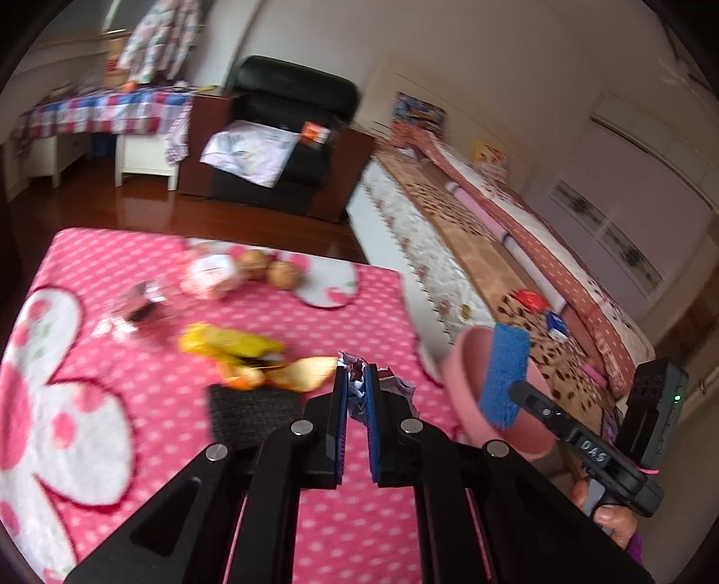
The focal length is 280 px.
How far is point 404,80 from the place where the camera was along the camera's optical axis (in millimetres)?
1391

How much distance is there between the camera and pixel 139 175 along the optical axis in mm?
1108

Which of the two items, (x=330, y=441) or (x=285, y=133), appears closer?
(x=330, y=441)

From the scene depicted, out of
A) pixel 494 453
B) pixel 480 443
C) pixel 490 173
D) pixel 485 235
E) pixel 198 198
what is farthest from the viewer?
pixel 490 173

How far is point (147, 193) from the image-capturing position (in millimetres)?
1050

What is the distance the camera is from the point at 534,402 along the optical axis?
0.575ft

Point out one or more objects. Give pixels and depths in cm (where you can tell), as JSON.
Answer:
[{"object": "pink dotted blanket", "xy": [134, 359], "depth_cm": 18.6}, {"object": "crumpled printed wrapper", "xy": [391, 386]}, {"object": "dark woven mat", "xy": [252, 411], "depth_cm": 20.2}, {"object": "clear wrapper", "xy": [139, 306]}, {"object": "small pink-and-white packet", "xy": [210, 274], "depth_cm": 24.7}, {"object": "yellow wrapper", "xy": [229, 343], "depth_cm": 21.3}]

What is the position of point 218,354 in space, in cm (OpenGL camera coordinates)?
(-11.5, -4.1, -20.6)

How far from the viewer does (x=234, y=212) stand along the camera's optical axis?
1237 millimetres

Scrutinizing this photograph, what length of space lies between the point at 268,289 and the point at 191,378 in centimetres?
14.5

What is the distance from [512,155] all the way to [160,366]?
9.096 feet

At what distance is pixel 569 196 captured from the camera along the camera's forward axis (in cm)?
219.8

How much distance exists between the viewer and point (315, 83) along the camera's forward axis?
1296 millimetres

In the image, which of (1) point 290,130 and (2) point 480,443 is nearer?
(2) point 480,443

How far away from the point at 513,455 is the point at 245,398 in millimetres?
202

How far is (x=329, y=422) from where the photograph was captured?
8.2 centimetres

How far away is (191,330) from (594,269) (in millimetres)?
3052

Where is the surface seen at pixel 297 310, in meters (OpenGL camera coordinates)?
(-0.070, -0.006, -0.318)
